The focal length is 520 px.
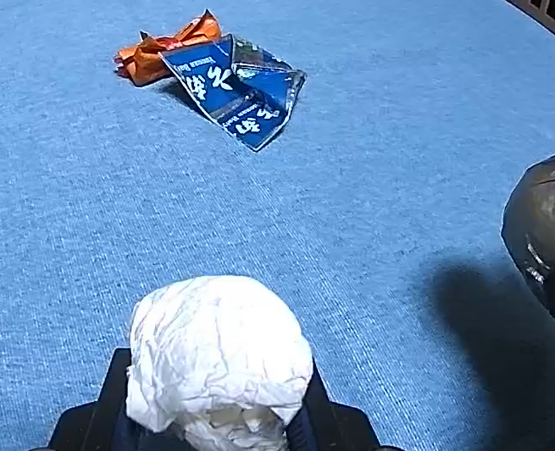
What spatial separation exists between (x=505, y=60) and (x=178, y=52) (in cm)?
30.1

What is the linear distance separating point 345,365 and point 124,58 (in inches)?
9.60

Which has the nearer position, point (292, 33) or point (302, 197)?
point (302, 197)

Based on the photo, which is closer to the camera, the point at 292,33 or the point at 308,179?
the point at 308,179

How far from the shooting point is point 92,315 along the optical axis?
8.10 inches

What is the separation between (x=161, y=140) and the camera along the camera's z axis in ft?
0.963

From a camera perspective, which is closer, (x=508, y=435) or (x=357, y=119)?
(x=508, y=435)

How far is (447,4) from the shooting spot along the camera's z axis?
1.690 feet

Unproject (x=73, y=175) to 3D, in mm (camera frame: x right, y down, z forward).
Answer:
(-110, -27, 265)

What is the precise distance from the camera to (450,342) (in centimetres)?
21.6

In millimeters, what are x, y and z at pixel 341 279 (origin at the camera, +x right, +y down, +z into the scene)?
(29, 24, 235)

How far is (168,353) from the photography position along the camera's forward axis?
0.311ft

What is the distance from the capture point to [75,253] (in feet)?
0.748

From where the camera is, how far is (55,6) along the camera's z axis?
430 millimetres

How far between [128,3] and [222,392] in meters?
0.439

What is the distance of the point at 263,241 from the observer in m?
0.247

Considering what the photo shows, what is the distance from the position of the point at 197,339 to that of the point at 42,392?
0.118 metres
